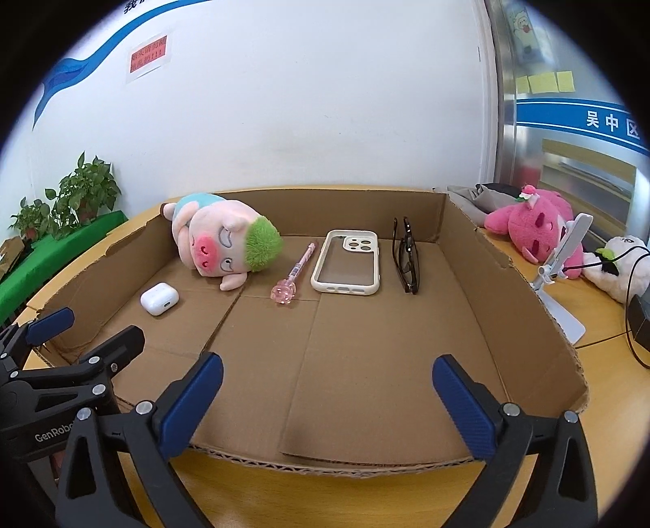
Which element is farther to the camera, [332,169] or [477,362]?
[332,169]

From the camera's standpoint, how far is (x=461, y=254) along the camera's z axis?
0.903 feet

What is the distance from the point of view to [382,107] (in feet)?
2.261

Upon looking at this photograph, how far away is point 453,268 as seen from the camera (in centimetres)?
30.4

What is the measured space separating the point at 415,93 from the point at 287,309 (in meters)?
0.859

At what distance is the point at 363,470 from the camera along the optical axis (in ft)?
0.377

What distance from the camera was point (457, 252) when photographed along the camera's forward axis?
28.9cm

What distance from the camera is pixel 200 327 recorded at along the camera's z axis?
8.87 inches

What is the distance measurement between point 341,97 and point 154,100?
78.4 cm

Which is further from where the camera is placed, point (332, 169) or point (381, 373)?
point (332, 169)

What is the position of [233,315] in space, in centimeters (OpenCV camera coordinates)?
(-9.6, 3.5, 24.2)

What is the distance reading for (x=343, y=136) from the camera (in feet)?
2.491

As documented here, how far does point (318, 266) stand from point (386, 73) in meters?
0.785

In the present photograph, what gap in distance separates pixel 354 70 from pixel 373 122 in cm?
21.0

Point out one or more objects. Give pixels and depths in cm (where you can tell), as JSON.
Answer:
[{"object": "earbud case", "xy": [159, 299], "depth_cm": 23.7}, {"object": "white phone stand", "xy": [573, 238]}, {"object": "box", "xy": [508, 284], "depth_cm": 16.6}, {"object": "pink plush toy", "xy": [532, 228], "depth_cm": 31.5}, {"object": "white plush toy", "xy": [622, 264]}]

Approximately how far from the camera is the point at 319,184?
2.818 feet

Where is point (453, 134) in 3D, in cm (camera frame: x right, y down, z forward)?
(45.9, -53.2, 71.0)

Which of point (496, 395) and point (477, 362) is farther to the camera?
point (477, 362)
